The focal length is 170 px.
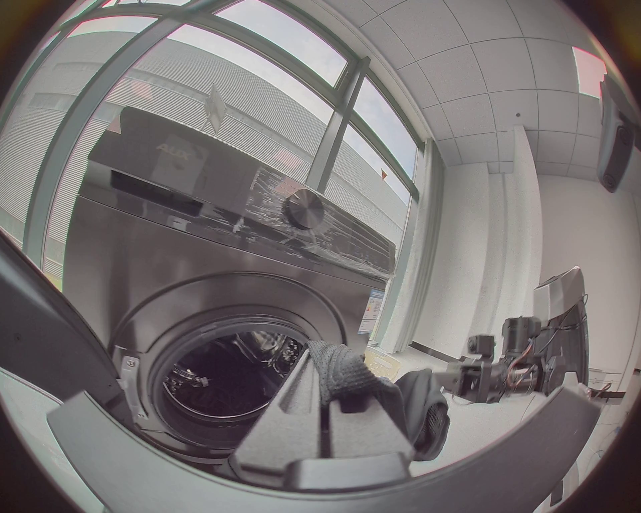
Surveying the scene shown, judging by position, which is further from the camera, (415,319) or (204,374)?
(415,319)

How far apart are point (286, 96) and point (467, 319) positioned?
2.926m

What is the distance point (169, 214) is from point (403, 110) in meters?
2.694

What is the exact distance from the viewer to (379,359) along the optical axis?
34.42 inches

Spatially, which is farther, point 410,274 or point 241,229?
point 410,274

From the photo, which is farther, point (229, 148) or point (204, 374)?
point (204, 374)

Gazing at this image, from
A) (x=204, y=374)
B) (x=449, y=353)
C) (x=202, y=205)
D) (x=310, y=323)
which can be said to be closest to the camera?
(x=202, y=205)

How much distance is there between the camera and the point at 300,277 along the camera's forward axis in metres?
0.265

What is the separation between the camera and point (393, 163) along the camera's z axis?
5.387 ft

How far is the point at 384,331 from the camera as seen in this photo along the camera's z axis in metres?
1.844

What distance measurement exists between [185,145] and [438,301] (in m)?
2.645

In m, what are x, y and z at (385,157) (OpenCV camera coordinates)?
(0.651, -0.993, 1.549)

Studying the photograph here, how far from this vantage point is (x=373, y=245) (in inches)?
14.22

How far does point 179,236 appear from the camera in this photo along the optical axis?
6.36 inches

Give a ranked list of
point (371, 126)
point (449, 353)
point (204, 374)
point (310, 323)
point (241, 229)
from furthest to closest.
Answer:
point (449, 353)
point (371, 126)
point (204, 374)
point (310, 323)
point (241, 229)

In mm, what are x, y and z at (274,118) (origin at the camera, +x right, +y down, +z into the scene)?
(-302, -901, 930)

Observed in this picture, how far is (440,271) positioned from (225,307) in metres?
2.574

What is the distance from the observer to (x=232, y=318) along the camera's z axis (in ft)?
0.708

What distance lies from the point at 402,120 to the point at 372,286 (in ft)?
8.051

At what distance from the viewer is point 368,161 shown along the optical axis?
1448mm

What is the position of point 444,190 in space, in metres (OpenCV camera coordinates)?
(1.914, -1.017, 2.239)

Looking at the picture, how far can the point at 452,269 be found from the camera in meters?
1.975

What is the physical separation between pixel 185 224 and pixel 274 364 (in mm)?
605
